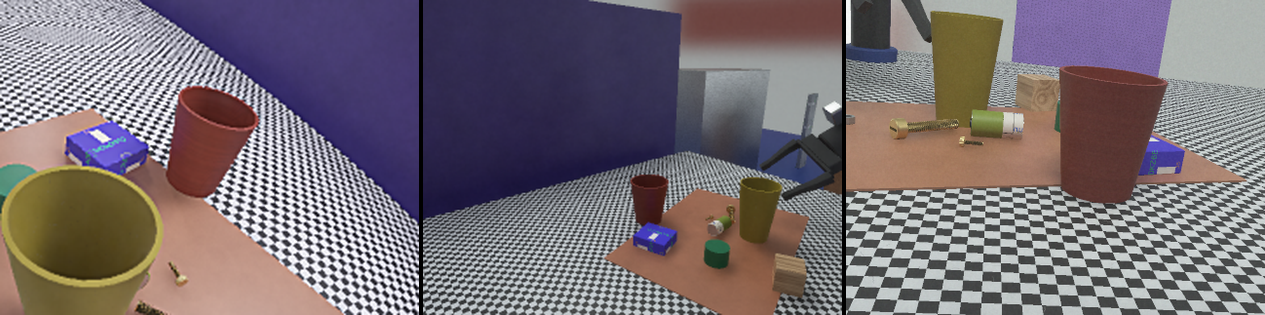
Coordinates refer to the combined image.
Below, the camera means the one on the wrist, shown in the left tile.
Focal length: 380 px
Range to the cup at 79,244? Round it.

~21 centimetres

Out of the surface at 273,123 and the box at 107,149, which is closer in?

the box at 107,149

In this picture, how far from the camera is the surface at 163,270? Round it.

~29 centimetres

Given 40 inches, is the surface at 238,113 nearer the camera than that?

yes

